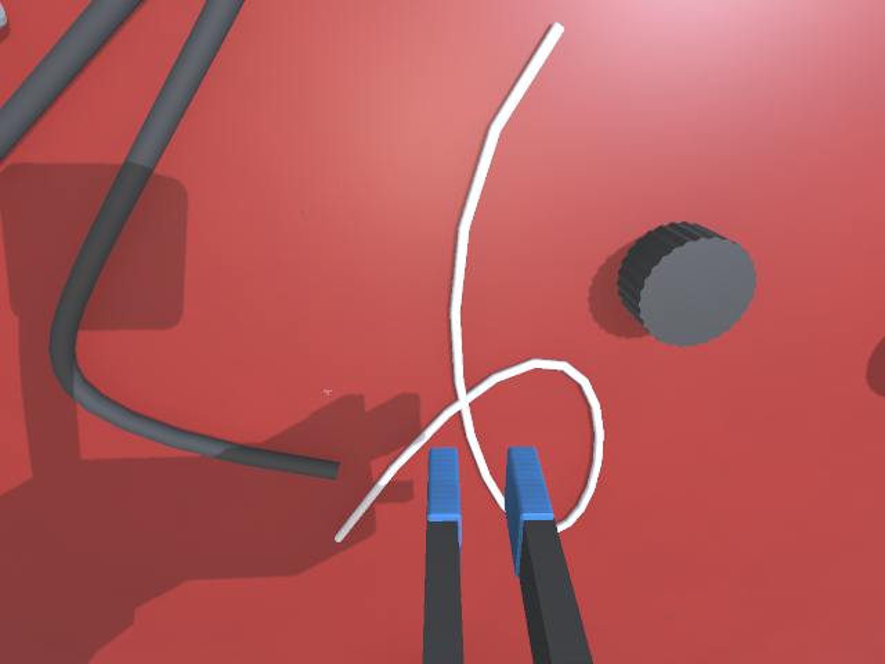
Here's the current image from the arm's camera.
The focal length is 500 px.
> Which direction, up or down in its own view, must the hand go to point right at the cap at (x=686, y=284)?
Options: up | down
up
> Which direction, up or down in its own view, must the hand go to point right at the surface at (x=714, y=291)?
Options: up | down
up
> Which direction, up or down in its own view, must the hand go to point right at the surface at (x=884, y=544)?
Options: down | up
down
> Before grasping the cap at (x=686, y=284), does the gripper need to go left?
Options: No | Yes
No
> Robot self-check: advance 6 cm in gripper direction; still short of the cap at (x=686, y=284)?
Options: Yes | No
No
